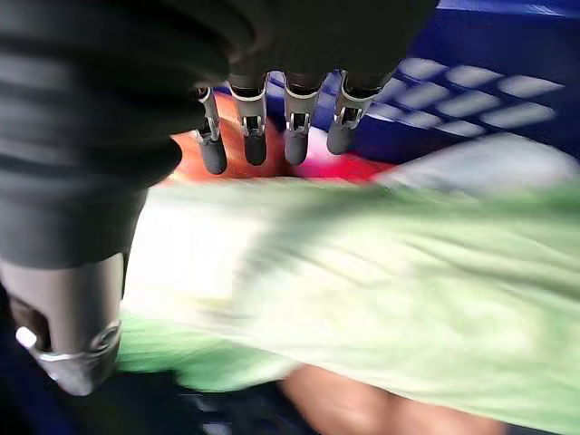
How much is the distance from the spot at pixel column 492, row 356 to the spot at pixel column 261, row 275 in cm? 11.3
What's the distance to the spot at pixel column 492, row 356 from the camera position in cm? 11.4
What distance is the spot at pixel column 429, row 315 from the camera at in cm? 12.3
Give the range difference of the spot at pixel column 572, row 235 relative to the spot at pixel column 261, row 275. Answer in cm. -5.2
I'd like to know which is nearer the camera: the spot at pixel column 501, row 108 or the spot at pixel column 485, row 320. spot at pixel column 485, row 320
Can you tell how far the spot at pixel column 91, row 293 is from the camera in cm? 6.3
